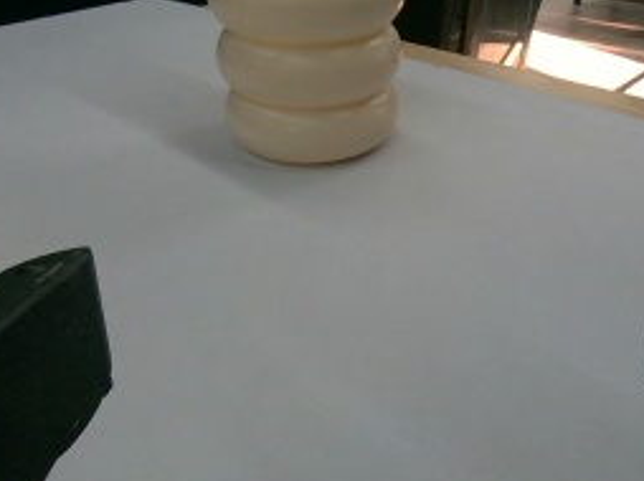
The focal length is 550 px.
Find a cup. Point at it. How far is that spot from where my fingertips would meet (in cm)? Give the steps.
Where the fingertips would meet: at (382, 307), depth: about 11.2 cm
Cup: at (310, 67), depth: about 27.5 cm
Ahead = object depth - fingertip depth = 27.5 - 11.2 = 16.3 cm
Right of the fingertips: about -2.3 cm
Down from the fingertips: about -11.1 cm
Distance = sqrt(ahead^2 + right^2 + down^2) = sqrt(16.3^2 + (-2.3)^2 + (-11.1)^2) = 19.9 cm
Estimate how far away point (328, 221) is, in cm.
26.7
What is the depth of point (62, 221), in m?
0.269
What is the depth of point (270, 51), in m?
0.275
